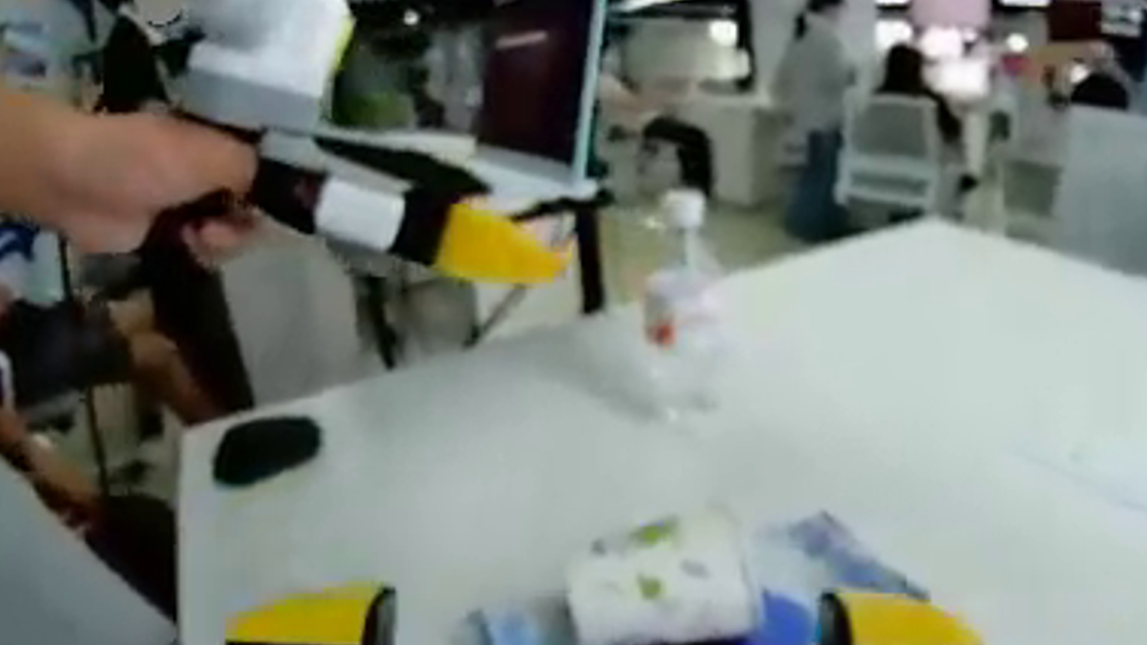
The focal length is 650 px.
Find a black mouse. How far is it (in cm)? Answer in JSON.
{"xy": [257, 451], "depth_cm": 45.8}
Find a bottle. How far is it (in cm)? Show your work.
Location: (683, 293)
Edges: (643, 307), (718, 300)
Apparent size = √((718 - 643)² + (307 - 300)²) = 75 px
True size ≈ 5.7 cm
Distance from the camera = focal length · true size / apparent size = 650 · 5.7 / 75 = 49.4 cm
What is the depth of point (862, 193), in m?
2.861
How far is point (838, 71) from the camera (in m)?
3.032
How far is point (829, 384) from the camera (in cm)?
54.6
